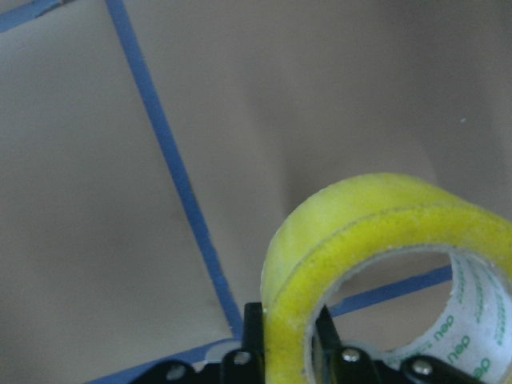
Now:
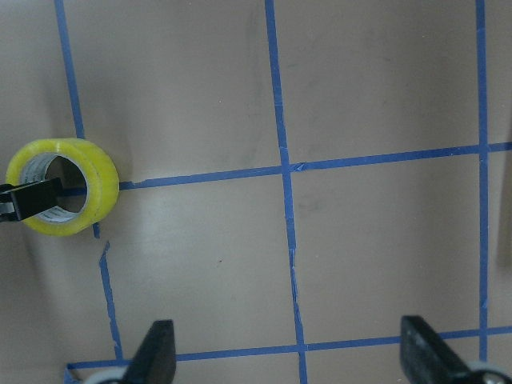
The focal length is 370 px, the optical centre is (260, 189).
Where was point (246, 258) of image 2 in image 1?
out of view
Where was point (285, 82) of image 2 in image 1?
out of view
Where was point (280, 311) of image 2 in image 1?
out of view
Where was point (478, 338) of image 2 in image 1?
out of view
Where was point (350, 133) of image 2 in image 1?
out of view
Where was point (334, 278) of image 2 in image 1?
out of view
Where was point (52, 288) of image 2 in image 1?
out of view
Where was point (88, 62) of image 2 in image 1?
[187, 105]
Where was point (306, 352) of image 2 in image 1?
out of view
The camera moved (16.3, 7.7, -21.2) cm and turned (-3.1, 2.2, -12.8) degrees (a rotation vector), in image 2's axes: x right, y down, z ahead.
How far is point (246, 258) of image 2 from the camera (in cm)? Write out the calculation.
In image 1: out of view, so can't triangulate
Estimated depth ≈ 47.1 cm
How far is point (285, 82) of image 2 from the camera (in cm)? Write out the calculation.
In image 1: out of view, so can't triangulate
Estimated depth ≈ 43.3 cm
